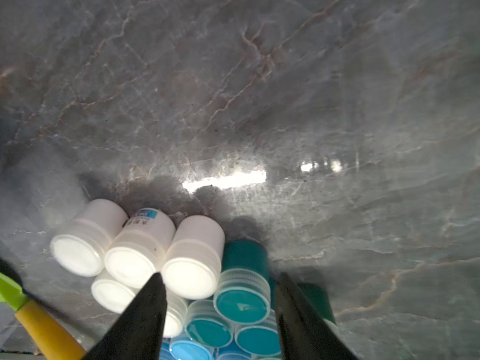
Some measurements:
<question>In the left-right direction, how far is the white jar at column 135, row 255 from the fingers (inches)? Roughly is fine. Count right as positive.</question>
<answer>-2</answer>
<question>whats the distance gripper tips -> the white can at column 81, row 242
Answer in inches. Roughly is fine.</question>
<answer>3</answer>
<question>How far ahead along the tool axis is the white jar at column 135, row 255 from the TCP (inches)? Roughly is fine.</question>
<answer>1</answer>
